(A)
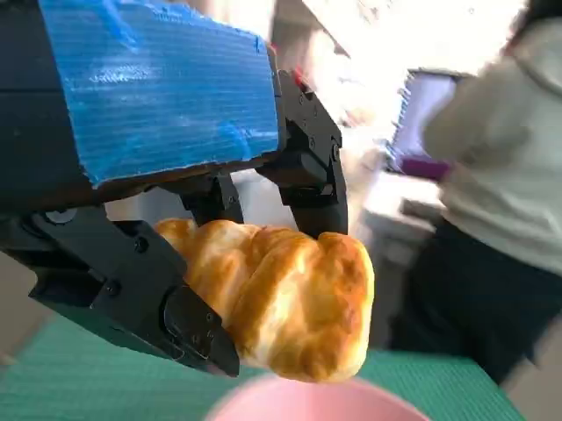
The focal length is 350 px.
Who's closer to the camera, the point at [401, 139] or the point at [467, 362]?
point at [467, 362]

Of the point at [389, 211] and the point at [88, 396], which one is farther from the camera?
point at [389, 211]

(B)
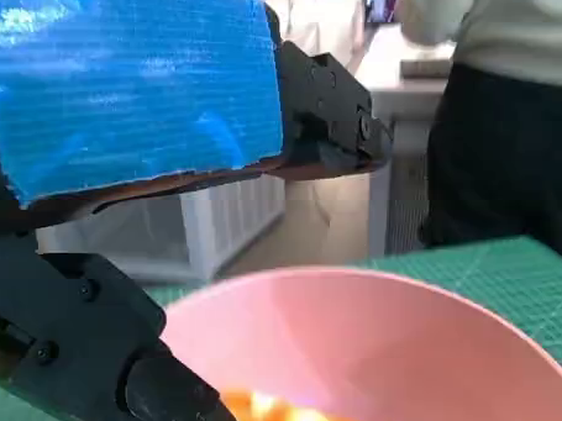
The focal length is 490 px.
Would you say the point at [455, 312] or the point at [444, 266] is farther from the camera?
point at [444, 266]

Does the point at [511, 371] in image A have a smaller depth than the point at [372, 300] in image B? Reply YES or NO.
NO

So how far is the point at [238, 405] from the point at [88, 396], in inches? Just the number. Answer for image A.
7

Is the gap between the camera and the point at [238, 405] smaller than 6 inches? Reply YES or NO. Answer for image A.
NO

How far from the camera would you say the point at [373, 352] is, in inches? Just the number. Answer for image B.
10

